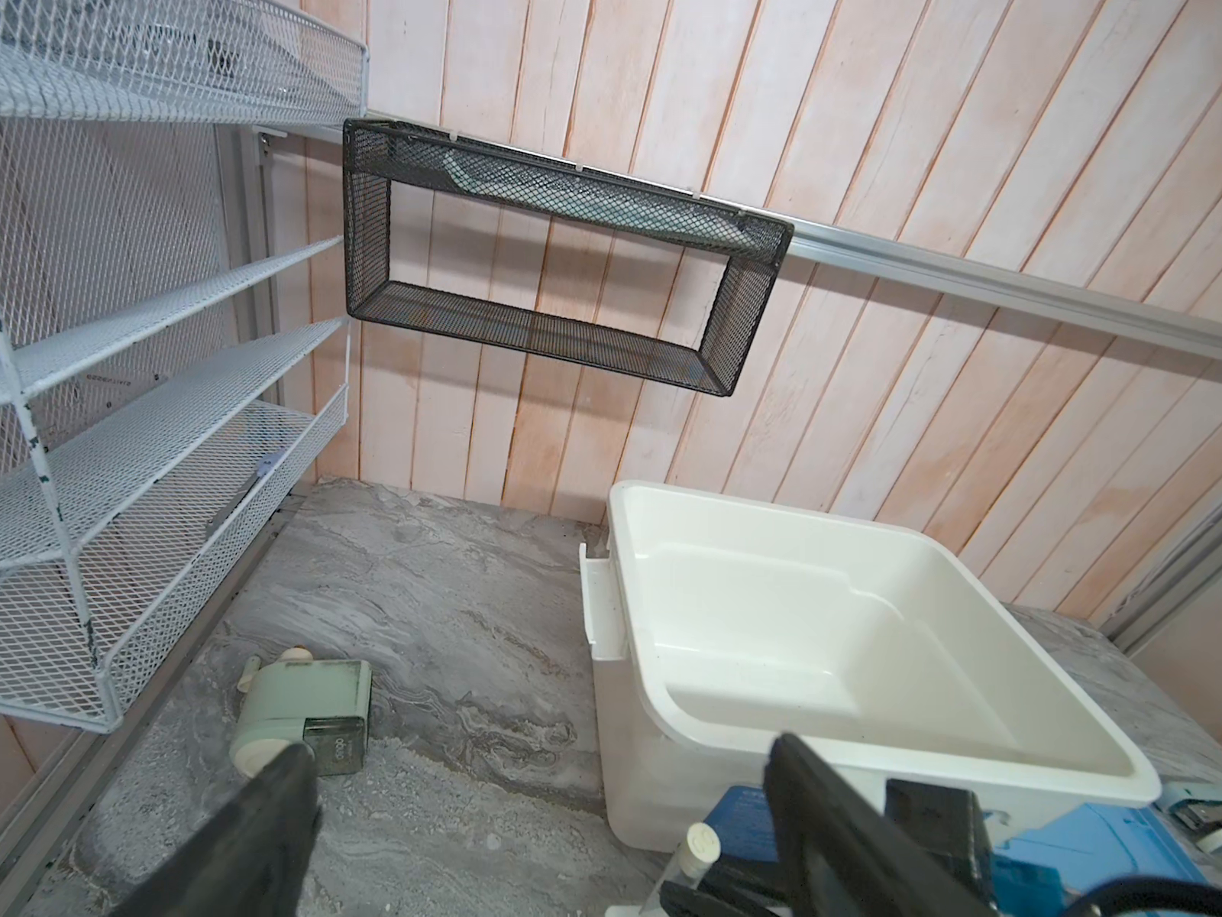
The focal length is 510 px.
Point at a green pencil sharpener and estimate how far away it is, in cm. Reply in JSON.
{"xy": [308, 698], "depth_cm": 36.8}
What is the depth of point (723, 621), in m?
0.526
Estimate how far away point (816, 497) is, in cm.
67.2
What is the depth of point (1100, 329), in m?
0.512
